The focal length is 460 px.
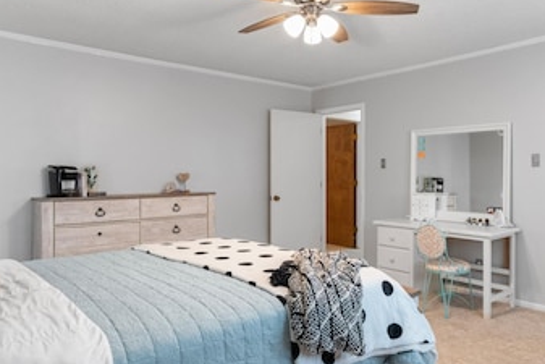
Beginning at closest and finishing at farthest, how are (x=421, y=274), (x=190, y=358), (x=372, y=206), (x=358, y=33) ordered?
1. (x=190, y=358)
2. (x=358, y=33)
3. (x=421, y=274)
4. (x=372, y=206)

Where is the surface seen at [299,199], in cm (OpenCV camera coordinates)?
(37, 22, 570)

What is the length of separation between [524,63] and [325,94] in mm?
2605

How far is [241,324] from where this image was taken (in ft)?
5.23

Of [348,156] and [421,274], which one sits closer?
[421,274]

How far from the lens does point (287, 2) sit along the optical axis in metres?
2.51

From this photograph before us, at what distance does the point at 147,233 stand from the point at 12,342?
306 centimetres

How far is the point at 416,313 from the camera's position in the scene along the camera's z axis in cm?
203

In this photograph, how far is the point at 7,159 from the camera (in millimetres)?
4154

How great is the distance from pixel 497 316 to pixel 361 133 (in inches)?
101

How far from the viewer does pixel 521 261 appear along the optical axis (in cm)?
380

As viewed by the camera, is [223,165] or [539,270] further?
[223,165]

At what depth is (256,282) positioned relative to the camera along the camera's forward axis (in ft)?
6.41

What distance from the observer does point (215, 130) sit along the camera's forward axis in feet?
17.2

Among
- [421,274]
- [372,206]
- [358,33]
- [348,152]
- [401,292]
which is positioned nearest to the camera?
[401,292]

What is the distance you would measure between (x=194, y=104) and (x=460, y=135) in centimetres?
282

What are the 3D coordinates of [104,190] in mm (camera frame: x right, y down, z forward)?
(-1558, 72, 4605)

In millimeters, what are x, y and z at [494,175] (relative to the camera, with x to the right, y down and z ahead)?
(2073, -60, 4001)

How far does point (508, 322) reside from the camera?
134 inches

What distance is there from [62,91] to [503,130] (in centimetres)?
400

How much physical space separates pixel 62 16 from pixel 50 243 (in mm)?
1775

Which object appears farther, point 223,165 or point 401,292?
point 223,165

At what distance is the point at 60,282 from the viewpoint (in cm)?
217
